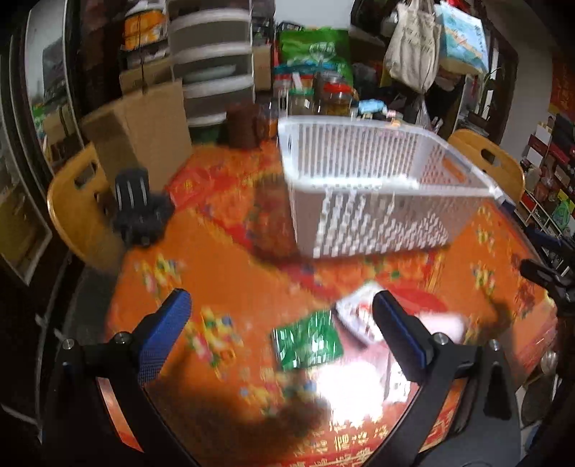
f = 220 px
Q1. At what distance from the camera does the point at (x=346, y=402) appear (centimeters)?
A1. 16

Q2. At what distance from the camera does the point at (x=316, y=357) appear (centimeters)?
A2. 18

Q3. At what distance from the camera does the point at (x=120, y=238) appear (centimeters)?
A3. 31

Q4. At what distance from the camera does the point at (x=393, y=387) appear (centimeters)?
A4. 16

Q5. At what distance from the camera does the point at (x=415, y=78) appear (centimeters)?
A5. 64

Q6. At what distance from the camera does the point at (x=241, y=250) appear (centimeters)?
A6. 30

